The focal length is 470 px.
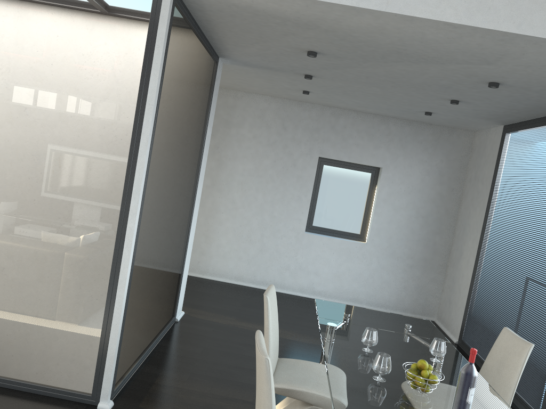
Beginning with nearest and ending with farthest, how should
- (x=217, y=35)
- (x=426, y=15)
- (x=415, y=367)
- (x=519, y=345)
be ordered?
1. (x=415, y=367)
2. (x=426, y=15)
3. (x=519, y=345)
4. (x=217, y=35)

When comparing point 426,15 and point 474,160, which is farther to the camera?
point 474,160

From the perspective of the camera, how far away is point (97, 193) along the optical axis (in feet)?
9.77

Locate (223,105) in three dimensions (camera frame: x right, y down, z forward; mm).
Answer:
(-699, -1387, 6630)

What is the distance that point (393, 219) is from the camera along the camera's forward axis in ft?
21.8

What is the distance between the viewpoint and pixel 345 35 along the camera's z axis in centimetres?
325

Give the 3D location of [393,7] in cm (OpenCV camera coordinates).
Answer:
(68, -111, 268)

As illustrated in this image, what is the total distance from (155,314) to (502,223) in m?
3.80

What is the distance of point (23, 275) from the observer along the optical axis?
3.04 metres

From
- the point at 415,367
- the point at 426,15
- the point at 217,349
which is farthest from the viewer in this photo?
the point at 217,349

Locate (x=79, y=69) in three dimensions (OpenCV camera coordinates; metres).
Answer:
(-1.20, -0.84, 2.93)

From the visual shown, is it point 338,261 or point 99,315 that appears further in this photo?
point 338,261

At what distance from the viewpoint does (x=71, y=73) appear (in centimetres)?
293

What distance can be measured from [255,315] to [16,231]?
309cm

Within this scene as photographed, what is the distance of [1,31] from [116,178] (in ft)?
3.78

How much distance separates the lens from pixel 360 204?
685 centimetres

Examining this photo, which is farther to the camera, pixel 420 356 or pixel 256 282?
pixel 256 282

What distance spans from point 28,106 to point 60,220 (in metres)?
0.74

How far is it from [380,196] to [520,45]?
3882 millimetres

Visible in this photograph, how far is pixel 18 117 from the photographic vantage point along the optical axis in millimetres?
2967

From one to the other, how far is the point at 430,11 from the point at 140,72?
174cm

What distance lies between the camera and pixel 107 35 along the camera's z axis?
291 centimetres

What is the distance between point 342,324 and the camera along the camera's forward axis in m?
3.29
